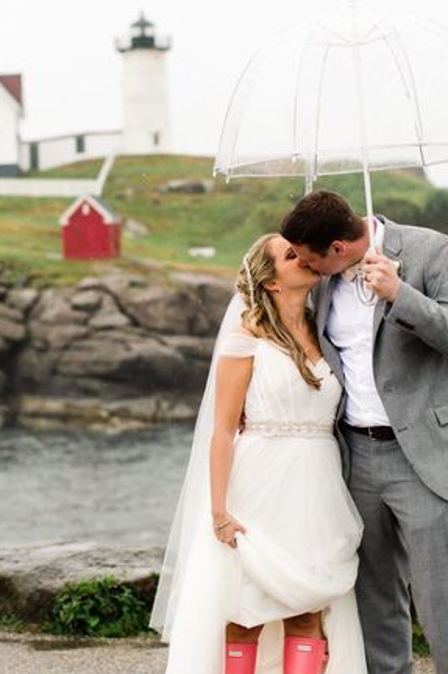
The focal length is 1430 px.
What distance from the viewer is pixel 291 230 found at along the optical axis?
4.01m

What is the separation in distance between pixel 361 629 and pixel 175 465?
63048 millimetres

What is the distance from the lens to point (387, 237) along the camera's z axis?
4205mm

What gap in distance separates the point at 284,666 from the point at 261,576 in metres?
0.31

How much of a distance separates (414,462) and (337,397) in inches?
13.2

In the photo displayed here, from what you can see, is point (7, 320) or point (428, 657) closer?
point (428, 657)

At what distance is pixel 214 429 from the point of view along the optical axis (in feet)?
14.1

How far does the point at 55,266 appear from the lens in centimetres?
7780

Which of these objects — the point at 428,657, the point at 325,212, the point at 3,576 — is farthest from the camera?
the point at 3,576

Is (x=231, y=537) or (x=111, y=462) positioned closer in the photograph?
(x=231, y=537)

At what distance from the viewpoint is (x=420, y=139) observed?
428cm

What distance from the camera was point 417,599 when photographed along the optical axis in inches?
166

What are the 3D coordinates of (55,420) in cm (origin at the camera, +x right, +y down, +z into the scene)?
(-878, 434, 7496)

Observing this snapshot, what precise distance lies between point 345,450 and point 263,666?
2.41 feet

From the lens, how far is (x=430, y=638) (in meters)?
4.20

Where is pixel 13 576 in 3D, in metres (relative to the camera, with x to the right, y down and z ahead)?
(-0.97, 1.10, 6.67)

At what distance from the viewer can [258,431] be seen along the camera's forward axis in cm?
434

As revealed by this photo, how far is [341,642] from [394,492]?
526 mm

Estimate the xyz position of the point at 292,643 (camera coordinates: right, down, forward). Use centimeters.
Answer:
(20, 91, 432)

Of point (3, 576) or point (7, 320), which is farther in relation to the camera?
point (7, 320)

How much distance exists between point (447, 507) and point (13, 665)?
2423mm

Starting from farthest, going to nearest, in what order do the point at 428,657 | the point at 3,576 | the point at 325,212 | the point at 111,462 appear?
the point at 111,462
the point at 3,576
the point at 428,657
the point at 325,212

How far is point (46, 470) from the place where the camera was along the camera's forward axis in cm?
7026
